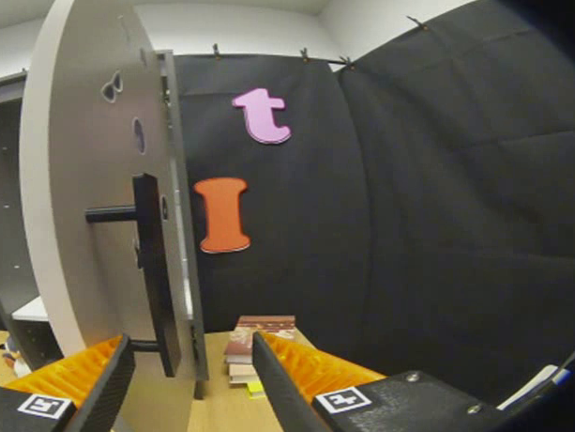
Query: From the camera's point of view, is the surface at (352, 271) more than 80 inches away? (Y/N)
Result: N.
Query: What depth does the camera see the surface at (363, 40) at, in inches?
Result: 65.5 inches.
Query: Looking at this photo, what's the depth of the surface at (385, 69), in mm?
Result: 1087 millimetres.
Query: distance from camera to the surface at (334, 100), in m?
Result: 1.209 metres.
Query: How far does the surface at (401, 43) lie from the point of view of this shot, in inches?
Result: 38.7 inches.
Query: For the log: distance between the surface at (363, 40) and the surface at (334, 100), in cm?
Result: 96.0 centimetres.
